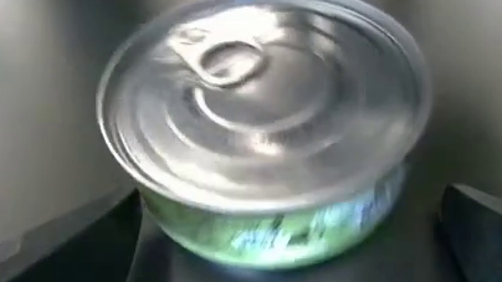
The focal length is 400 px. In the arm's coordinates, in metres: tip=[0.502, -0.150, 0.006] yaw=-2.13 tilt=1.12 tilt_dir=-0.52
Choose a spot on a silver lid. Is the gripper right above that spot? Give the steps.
Silver lid: pixel (264, 96)
Spot straight below the gripper: (295, 201)
Error right in the image ≈ -0.006 m
Error up in the image ≈ 0.016 m
Image right, in the arm's axes = (cos(yaw), sin(yaw)) = (cos(-2.13), sin(-2.13)) = (-0.531, -0.848)
Image up, in the arm's axes = (-sin(yaw), cos(yaw)) = (0.848, -0.531)
Move = error right · image right + error up · image up = -0.006 · (-0.531, -0.848) + 0.016 · (0.848, -0.531) = (0.017, -0.003) m
Target = tip + move = (0.502, -0.150) + (0.017, -0.003) = (0.519, -0.153) m
Length of the move = √(0.017² + (-0.003)²) = 0.017 m
Lined up (within 0.02 m)? 0.017 < 0.02, so yes
